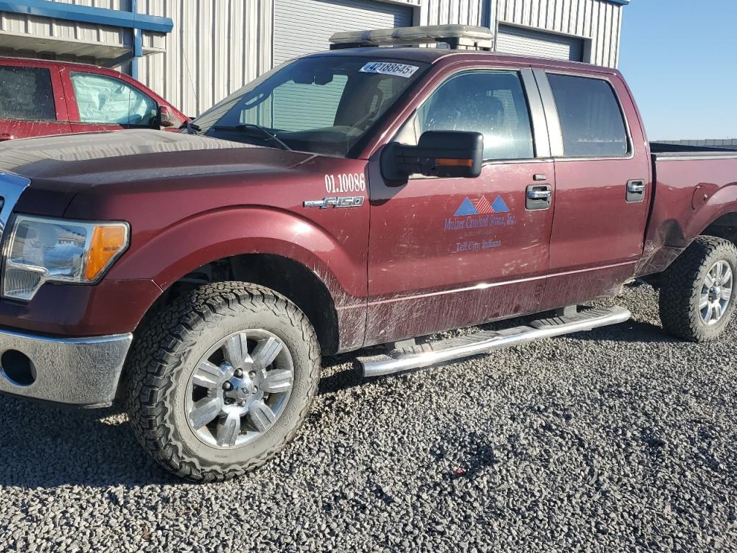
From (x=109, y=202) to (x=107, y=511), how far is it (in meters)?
1.18

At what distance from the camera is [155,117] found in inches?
294

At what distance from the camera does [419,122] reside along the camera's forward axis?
3707mm

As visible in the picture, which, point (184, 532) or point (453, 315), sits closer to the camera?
point (184, 532)

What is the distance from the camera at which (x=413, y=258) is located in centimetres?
367

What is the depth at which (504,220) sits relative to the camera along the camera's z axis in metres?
4.04

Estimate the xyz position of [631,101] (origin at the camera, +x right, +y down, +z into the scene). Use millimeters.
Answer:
(1797, -1199, 5028)

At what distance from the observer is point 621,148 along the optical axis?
4.82 metres

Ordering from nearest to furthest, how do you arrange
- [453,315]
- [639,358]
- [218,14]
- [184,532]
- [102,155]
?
[184,532]
[102,155]
[453,315]
[639,358]
[218,14]

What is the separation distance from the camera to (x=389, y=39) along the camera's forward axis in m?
4.89

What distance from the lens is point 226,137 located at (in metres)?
3.92

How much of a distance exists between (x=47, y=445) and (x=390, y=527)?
5.33 ft

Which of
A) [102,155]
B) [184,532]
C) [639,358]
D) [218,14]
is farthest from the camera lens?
[218,14]

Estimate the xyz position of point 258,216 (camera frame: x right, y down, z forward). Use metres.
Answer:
(-0.46, -0.25, 3.07)

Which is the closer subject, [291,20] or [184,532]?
[184,532]

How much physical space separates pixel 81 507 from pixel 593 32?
19382 millimetres

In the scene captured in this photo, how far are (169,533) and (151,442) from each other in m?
0.37

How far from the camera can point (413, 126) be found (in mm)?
3673

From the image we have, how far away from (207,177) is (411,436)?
159cm

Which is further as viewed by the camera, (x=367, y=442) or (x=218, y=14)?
(x=218, y=14)

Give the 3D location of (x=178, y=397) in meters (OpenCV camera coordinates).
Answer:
(-0.75, 0.48, 2.89)

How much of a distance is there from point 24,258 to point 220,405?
37.7 inches

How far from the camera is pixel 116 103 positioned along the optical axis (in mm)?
7798
